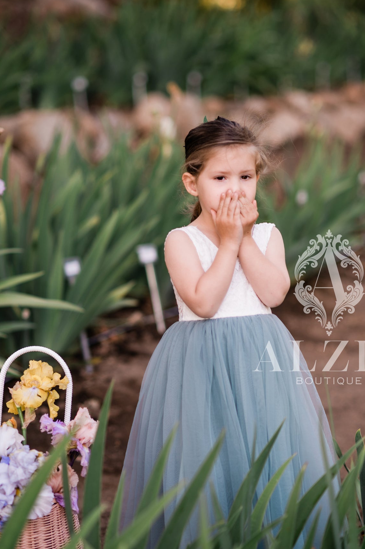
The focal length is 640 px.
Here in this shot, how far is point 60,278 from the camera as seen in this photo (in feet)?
7.30

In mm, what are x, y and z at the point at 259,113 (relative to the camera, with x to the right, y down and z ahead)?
(183, -383, 1530)

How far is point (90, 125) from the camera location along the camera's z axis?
4.20m

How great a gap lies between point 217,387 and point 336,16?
7733 mm

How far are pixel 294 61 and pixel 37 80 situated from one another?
284 cm

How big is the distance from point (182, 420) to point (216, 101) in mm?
4443

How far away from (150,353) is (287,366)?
4.68 feet

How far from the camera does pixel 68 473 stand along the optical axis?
4.07ft

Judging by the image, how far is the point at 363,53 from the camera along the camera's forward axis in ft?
22.9

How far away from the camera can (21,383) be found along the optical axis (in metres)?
1.32

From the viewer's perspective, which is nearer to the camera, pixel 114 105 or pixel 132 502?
pixel 132 502

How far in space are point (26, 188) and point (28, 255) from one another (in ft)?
3.34

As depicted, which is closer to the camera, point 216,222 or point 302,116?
point 216,222

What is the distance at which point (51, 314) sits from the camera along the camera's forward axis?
230 centimetres

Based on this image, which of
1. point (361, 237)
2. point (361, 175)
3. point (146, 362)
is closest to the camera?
point (146, 362)

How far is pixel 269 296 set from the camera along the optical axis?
4.56 ft

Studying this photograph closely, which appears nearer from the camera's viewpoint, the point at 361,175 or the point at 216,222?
the point at 216,222

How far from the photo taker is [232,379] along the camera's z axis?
133cm

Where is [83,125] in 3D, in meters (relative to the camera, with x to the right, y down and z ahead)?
(-0.63, -0.95, 4.12)

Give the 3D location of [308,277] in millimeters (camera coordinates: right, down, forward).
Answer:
(702, 19, 3561)

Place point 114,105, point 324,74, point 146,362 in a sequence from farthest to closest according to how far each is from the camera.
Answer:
point 324,74, point 114,105, point 146,362

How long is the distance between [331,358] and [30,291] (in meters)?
1.21

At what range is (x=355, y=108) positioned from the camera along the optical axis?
567 cm
